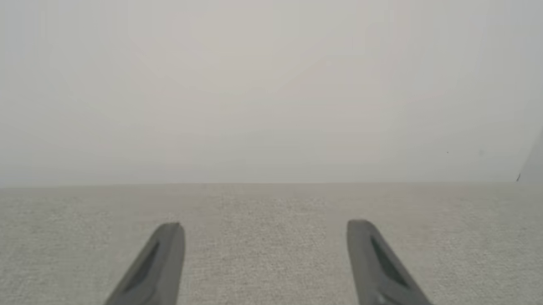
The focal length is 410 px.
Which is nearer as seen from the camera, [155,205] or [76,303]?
[76,303]

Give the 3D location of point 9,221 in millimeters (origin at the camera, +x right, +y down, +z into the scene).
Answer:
(-205, 54, 318)

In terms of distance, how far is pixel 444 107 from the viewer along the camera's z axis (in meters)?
0.633

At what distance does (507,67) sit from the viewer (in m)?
0.623

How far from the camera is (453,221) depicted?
33.7 cm

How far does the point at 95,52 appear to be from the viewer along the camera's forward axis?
1.594ft

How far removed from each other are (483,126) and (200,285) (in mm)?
577

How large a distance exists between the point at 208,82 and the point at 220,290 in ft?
1.089

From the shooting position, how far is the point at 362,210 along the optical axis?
34.5 centimetres

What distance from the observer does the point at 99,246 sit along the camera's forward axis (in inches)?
11.50

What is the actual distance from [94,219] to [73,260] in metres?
0.051

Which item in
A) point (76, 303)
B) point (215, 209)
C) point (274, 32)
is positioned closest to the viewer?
point (76, 303)

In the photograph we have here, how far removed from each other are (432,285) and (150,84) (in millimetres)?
397

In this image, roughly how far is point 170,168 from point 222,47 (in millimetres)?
182

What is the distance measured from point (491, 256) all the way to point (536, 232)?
6.4cm

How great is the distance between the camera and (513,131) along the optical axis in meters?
0.687

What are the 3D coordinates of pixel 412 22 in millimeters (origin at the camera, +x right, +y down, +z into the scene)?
(187, -173, 556)

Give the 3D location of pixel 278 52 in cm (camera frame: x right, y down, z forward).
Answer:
(0.8, -12.9, 53.6)

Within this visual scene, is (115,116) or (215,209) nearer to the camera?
(215,209)

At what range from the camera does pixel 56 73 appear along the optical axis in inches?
19.16

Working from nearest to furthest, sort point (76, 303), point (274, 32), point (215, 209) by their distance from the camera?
point (76, 303), point (215, 209), point (274, 32)

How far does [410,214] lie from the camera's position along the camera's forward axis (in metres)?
0.344

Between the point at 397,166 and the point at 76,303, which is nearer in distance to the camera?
the point at 76,303
